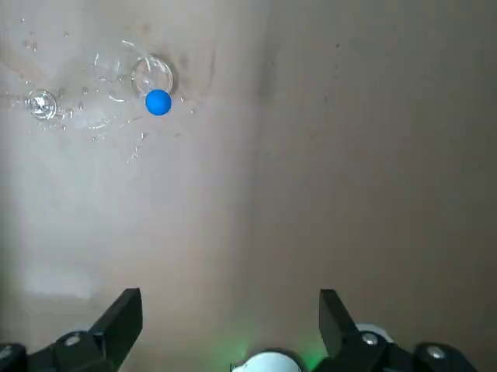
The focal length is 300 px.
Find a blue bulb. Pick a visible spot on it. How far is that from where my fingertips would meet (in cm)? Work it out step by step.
Where the fingertips would meet: at (233, 292), depth ≈ 15.6 cm
Blue bulb: at (158, 101), depth ≈ 39.0 cm
Forward = object depth - fingertip depth = 39.0 - 15.6 = 23.4 cm
Right of the fingertips ≈ -11.0 cm
Down from the fingertips ≈ -16.7 cm
Straight-line distance = √(forward² + right² + down²) = √(23.4² + (-11.0)² + (-16.7)²) = 30.8 cm
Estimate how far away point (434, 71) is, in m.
0.54
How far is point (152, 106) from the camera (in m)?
0.39
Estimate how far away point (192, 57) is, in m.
0.57
